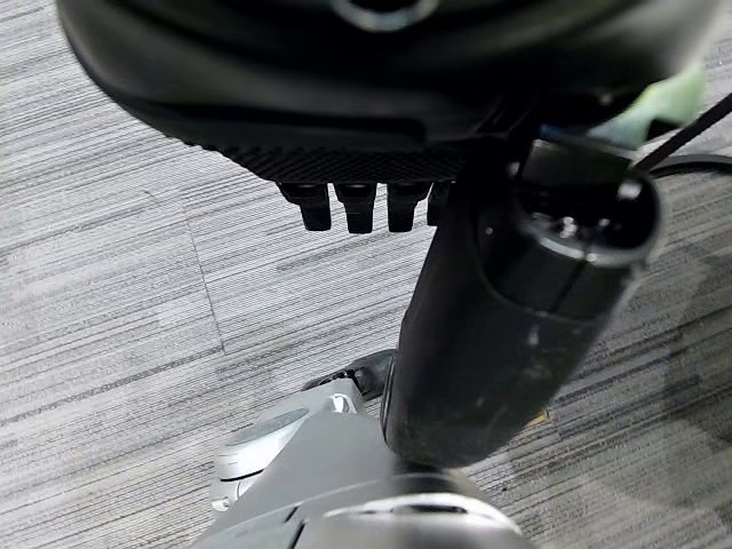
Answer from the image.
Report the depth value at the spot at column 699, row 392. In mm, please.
about 591 millimeters
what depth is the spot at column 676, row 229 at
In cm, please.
about 64.7 centimeters
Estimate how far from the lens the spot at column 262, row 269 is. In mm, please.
about 607 millimeters
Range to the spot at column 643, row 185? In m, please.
about 0.050 meters
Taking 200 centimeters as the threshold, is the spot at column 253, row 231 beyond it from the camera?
no
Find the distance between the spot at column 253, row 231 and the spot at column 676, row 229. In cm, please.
about 77.9 centimeters
